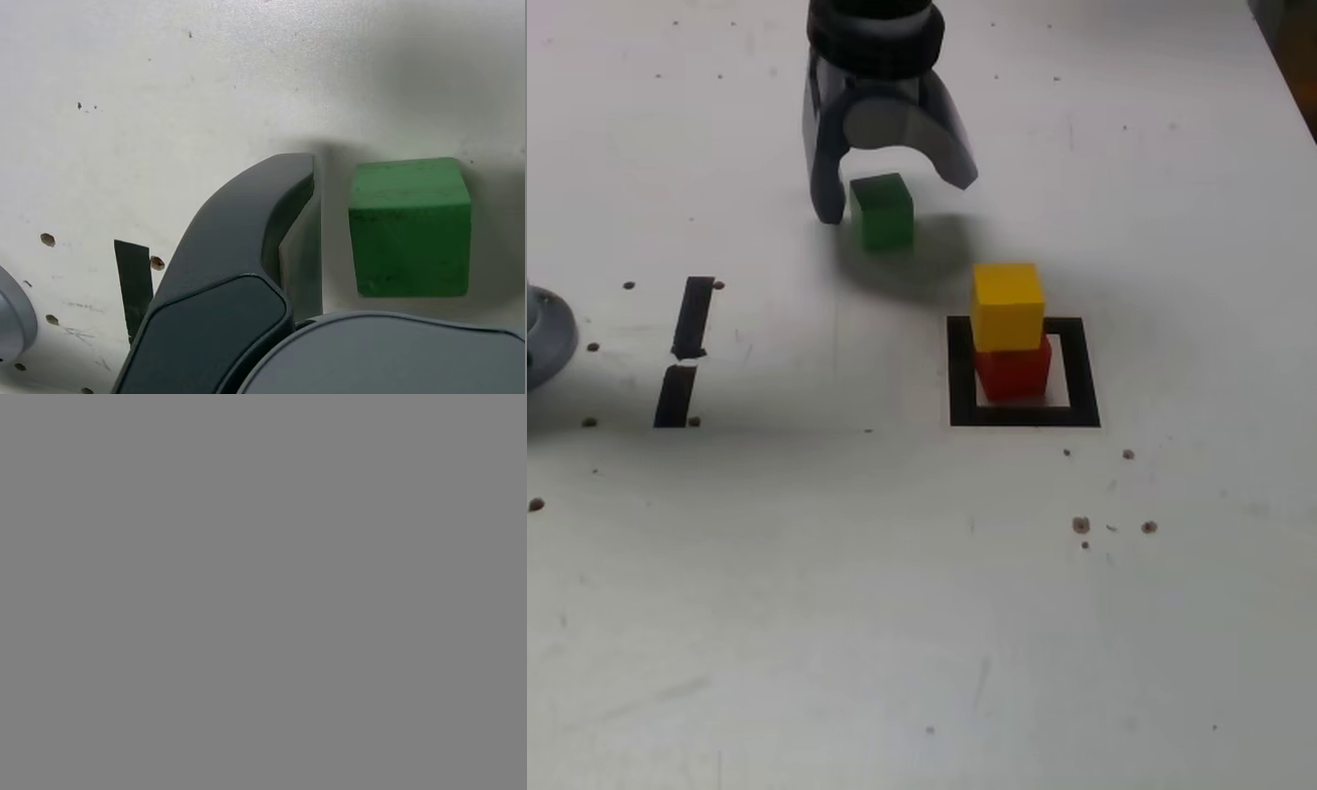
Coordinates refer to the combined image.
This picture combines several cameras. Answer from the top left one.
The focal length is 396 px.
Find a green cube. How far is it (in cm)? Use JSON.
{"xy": [410, 228], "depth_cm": 12.3}
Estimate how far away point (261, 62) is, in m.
0.150
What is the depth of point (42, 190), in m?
0.200
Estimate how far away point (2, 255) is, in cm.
22.9
